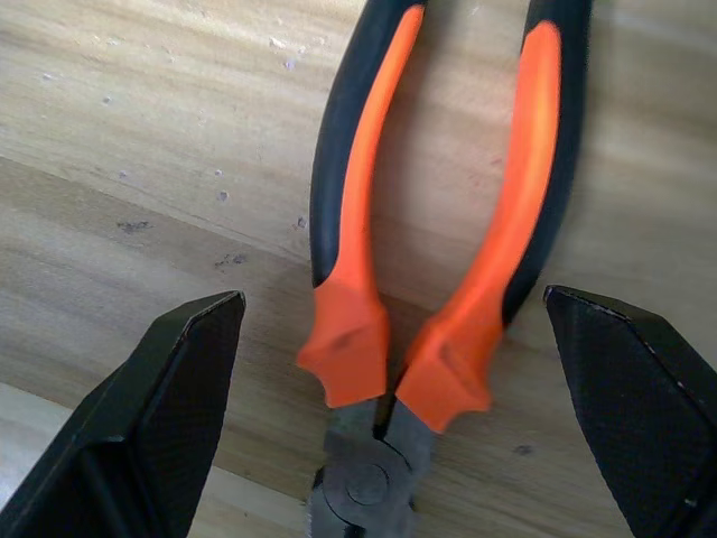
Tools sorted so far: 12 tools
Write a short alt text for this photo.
Orange-and-black pliers on a wooden surface
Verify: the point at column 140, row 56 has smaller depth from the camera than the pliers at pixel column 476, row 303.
no
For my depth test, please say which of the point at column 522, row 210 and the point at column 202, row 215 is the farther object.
the point at column 202, row 215
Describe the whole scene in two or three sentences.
A pair of pliers with orange and black handles lies on a light wooden surface with visible grain and small marks. The metal head points toward the bottom of the photo and is partly cut off, as are the handle ends at the top. Two dark gripper fingers show at the lower left and right.
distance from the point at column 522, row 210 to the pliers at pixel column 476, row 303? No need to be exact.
21 mm
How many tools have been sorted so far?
12 tools
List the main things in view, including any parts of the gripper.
pliers, wooden surface, two black gripper fingers
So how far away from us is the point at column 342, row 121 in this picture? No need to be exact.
91 mm
